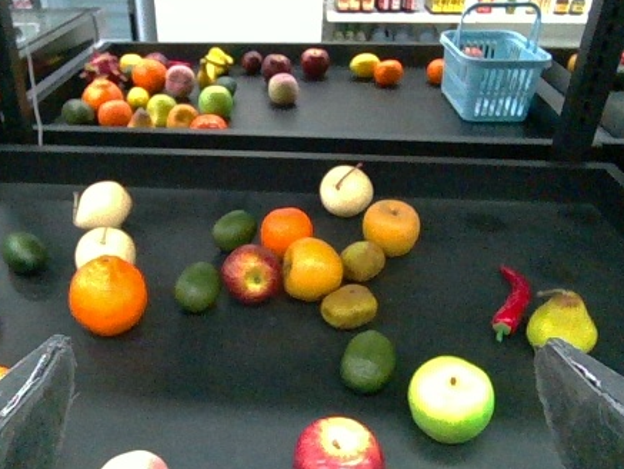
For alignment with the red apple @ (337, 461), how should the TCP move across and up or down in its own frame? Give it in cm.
6.3 cm to the right; 34.6 cm down
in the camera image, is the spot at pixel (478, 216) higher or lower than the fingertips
higher
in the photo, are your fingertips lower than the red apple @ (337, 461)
no
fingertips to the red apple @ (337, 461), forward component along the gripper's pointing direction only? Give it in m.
0.248 m
